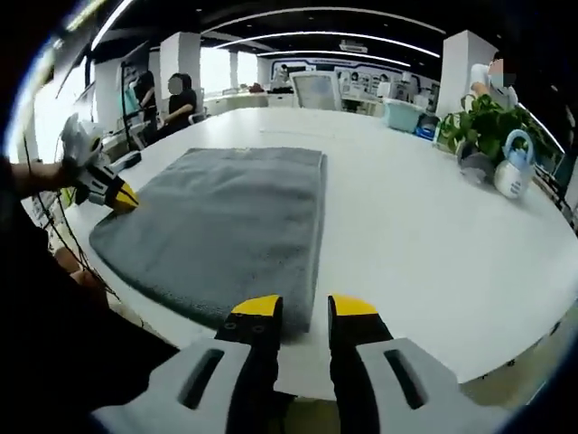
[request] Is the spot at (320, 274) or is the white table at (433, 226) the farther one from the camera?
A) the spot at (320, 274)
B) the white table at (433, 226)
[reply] B
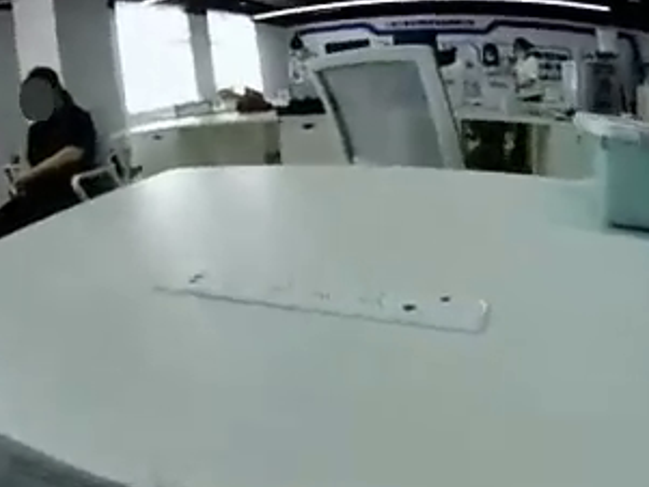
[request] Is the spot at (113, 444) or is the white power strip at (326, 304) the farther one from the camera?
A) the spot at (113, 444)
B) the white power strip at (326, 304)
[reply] B
